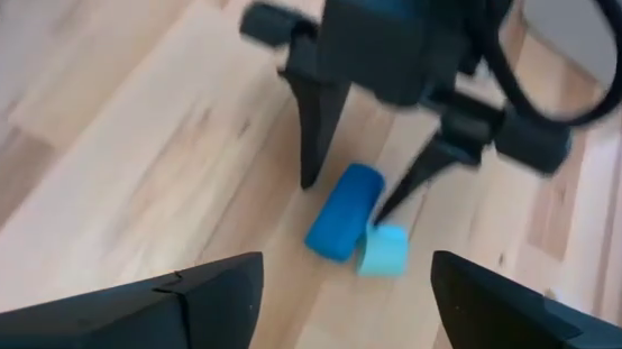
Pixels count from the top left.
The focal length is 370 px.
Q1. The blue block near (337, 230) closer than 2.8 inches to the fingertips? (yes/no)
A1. no

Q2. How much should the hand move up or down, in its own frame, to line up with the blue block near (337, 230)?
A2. down: 1.4 inches

